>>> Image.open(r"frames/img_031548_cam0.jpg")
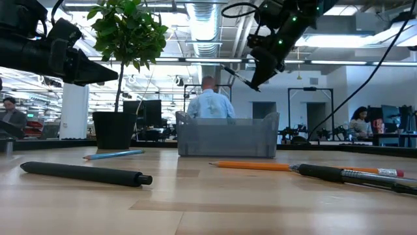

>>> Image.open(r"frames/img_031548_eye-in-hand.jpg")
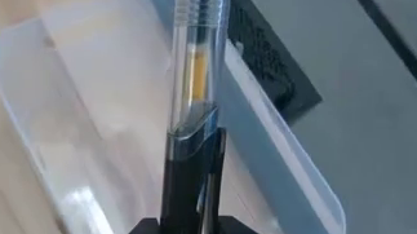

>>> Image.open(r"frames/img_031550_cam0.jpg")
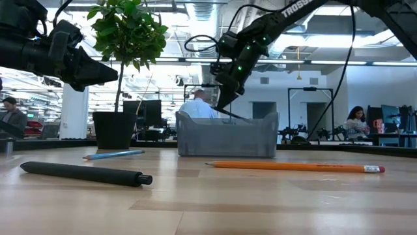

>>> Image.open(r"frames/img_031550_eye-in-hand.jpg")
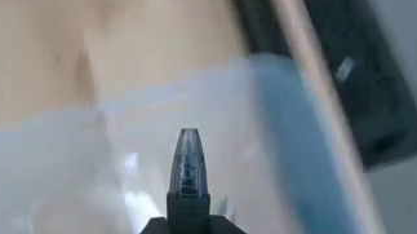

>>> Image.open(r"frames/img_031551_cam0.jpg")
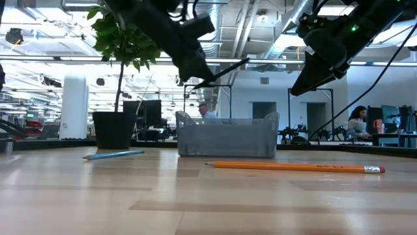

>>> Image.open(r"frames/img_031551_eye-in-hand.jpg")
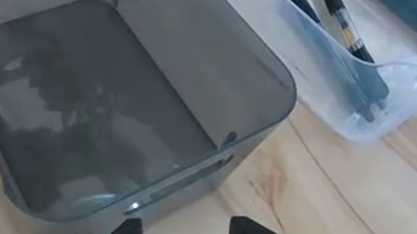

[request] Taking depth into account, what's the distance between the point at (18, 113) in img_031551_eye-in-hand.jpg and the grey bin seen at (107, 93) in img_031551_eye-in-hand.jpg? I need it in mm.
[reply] 59
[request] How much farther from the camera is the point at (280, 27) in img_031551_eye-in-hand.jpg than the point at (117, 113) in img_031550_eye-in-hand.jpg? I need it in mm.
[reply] 47
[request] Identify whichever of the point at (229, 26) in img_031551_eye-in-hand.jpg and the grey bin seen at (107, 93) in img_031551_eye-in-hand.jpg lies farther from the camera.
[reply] grey bin seen at (107, 93) in img_031551_eye-in-hand.jpg
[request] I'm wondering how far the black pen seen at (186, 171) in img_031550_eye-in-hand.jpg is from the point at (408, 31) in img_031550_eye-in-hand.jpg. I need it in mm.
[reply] 1371
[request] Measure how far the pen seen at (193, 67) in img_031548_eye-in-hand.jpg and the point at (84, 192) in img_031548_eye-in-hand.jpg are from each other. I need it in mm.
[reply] 217
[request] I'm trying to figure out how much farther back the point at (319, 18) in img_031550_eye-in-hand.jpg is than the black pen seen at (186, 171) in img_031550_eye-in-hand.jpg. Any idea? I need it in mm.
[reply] 221
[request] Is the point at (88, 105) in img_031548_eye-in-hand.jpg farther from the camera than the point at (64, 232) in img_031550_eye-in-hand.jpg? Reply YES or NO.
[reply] YES
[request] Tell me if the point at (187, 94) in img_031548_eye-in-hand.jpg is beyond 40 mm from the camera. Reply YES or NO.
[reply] YES
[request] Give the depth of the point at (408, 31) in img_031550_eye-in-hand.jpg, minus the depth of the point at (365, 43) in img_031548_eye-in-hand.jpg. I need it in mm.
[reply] -413
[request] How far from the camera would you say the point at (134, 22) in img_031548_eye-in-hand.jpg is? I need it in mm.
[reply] 368
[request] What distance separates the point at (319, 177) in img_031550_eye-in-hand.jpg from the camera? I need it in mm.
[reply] 265
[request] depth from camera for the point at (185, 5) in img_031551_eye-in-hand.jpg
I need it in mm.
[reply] 256
